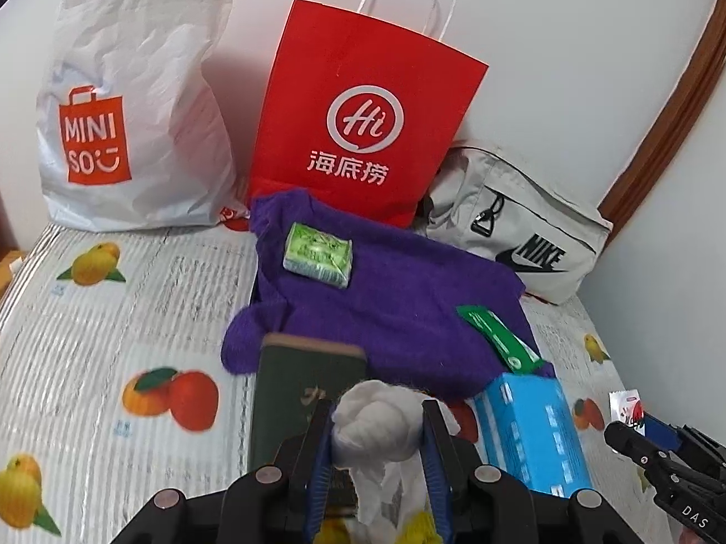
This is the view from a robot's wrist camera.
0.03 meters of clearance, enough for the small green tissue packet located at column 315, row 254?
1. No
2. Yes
1. No
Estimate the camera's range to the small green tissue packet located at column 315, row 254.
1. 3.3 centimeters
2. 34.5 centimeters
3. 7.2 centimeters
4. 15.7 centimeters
2. 34.5 centimeters
